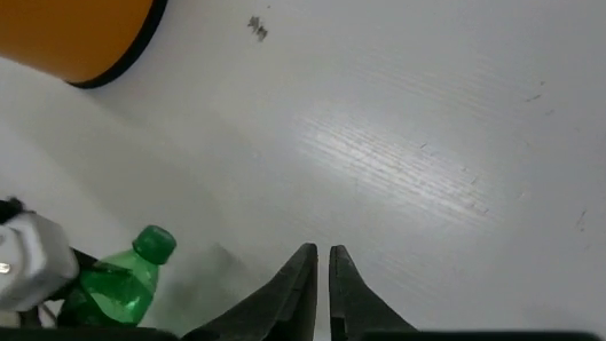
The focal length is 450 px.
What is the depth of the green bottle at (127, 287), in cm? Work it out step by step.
Physical size ≈ 5.2 cm
Endpoints: (93, 267), (152, 301)
Size in the image = √((152 - 93)² + (301 - 267)²) = 68 px
Distance from the camera = focal length · physical size / size in the image = 450 · 5.2 / 68 = 34.4 cm
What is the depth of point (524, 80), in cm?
30.6
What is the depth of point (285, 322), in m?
0.083
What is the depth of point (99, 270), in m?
0.352
